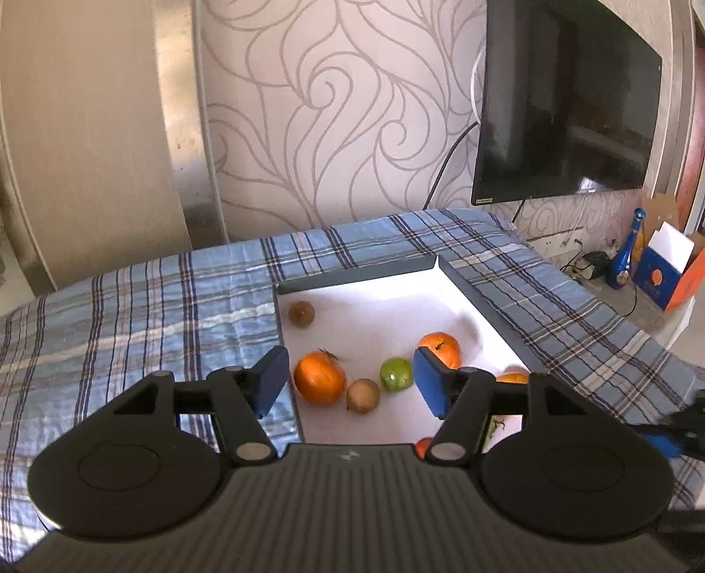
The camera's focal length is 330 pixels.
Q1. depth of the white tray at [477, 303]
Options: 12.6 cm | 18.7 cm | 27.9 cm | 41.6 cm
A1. 27.9 cm

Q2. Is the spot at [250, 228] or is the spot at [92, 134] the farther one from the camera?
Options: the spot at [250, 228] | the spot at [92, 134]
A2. the spot at [250, 228]

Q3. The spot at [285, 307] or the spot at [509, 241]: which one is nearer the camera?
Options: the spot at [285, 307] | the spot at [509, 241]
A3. the spot at [285, 307]

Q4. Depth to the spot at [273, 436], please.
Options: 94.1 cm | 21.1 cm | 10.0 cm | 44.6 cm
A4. 21.1 cm

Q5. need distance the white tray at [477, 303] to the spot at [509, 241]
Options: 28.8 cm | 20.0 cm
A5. 20.0 cm

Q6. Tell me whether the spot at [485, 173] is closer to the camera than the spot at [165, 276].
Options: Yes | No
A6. No

